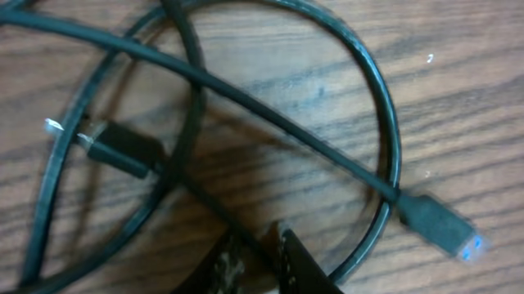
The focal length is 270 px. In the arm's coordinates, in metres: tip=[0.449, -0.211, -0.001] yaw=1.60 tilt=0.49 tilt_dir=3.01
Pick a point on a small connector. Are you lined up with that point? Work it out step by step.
Small connector: pixel (446, 229)
Going straight down, the gripper lands at: (259, 238)
Error right in the picture ≈ 0.062 m
Error up in the picture ≈ 0.006 m
Picture right, in the arm's axes = (cos(yaw), sin(yaw)) = (cos(1.60), sin(1.60)) = (-0.029, 1.000)
Picture up, in the arm's axes = (-sin(yaw), cos(yaw)) = (-1.000, -0.029)
Move = error right × picture right + error up × picture up = 0.062 × (-0.029, 1.000) + 0.006 × (-1.000, -0.029) = (-0.008, 0.062) m
New position = tip + move = (0.449, -0.211) + (-0.008, 0.062) = (0.441, -0.149) m
Distance to move = √((-0.008)² + 0.062²) = 0.063 m
Lined up (within 0.02 m)? 0.063 ≥ 0.02, so no
